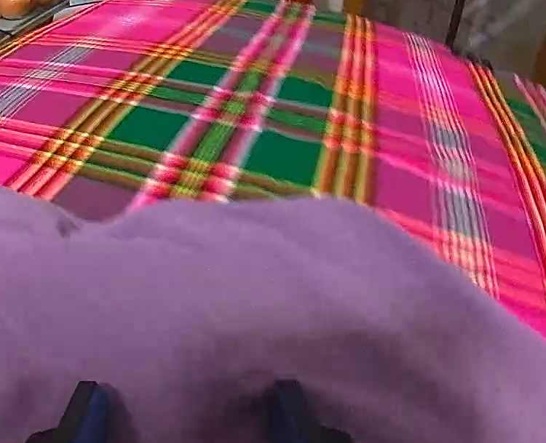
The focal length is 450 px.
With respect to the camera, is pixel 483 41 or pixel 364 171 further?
pixel 483 41

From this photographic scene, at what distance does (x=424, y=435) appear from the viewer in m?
0.114

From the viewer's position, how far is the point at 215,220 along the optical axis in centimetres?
15.8

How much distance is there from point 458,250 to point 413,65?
0.774 feet

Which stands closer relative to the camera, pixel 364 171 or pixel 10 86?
pixel 364 171

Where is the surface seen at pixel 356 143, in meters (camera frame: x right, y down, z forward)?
(0.048, -0.044, 0.249)

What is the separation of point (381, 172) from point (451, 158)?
0.061 metres

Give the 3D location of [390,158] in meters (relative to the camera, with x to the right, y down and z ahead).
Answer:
(0.066, -0.036, 0.244)

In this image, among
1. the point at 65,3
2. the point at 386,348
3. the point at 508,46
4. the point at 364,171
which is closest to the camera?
the point at 386,348

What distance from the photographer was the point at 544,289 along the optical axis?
0.191m

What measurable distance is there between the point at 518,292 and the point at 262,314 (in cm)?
13.1

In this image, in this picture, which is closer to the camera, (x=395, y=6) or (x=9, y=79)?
(x=9, y=79)

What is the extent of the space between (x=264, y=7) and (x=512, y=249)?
361 mm

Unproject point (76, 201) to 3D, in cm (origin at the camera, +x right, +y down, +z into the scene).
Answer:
(-8.7, -1.1, 18.8)

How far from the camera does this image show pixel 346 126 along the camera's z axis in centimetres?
26.2

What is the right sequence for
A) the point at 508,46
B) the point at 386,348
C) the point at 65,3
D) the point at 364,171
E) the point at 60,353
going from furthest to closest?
the point at 508,46 → the point at 65,3 → the point at 364,171 → the point at 386,348 → the point at 60,353

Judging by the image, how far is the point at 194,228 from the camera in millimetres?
153

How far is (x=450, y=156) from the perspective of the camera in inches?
10.24

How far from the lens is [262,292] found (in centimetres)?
13.8

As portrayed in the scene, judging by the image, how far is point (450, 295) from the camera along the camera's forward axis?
14.5 centimetres

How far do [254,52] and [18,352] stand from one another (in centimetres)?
29.0

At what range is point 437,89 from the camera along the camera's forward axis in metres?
0.343

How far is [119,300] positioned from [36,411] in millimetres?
41
